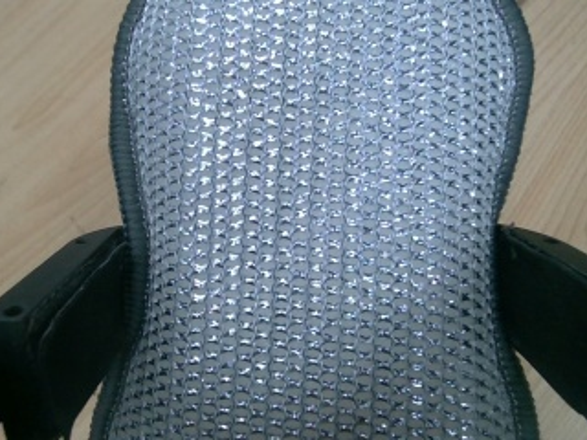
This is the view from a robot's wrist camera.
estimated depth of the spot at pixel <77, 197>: 22 cm
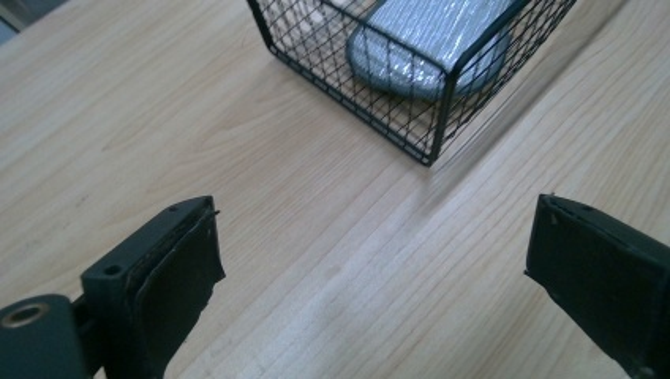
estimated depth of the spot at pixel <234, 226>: 20 cm
